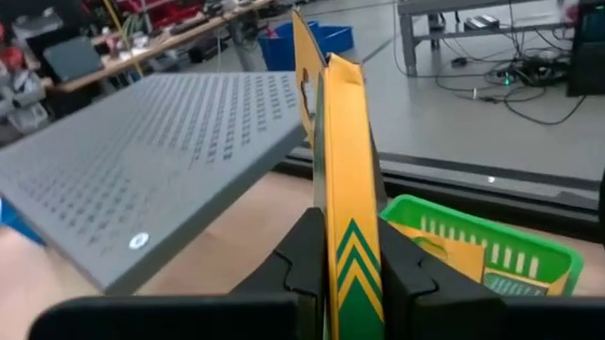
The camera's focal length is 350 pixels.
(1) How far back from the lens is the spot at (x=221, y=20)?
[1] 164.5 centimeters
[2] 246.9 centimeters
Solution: [2] 246.9 centimeters
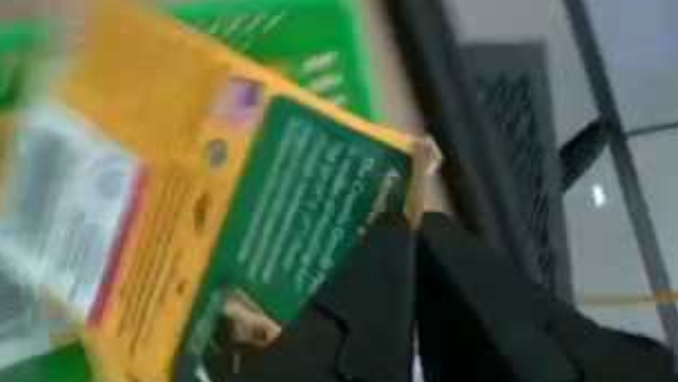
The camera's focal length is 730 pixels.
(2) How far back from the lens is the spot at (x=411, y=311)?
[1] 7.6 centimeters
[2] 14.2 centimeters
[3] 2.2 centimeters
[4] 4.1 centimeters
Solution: [1] 7.6 centimeters
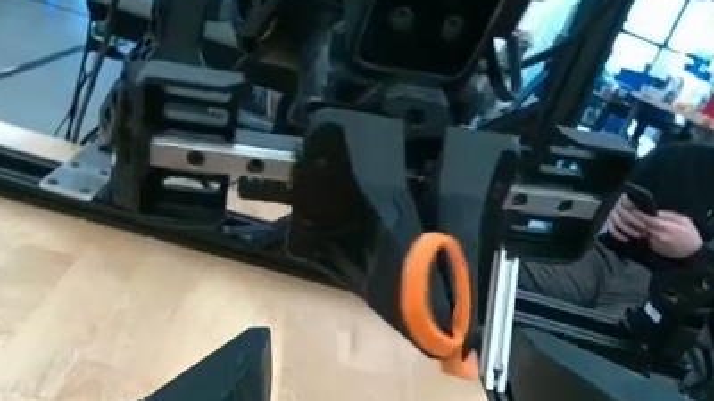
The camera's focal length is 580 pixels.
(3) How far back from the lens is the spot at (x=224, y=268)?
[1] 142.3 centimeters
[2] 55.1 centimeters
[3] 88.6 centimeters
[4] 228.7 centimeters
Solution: [2] 55.1 centimeters
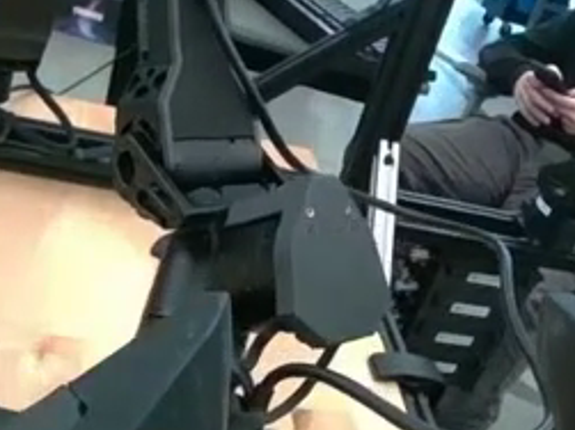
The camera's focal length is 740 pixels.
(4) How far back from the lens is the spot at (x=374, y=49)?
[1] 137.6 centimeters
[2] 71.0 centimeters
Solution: [2] 71.0 centimeters
